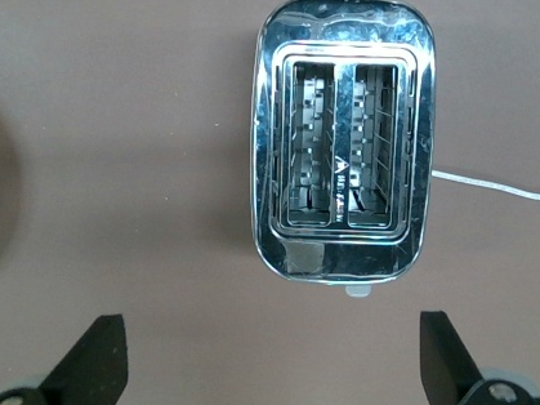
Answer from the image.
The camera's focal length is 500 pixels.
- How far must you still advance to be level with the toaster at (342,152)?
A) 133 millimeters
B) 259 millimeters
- B)
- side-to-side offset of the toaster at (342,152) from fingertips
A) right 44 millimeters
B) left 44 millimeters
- A)
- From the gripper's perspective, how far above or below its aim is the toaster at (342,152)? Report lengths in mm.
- Up 19 millimeters.
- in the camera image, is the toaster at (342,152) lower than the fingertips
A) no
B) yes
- A)
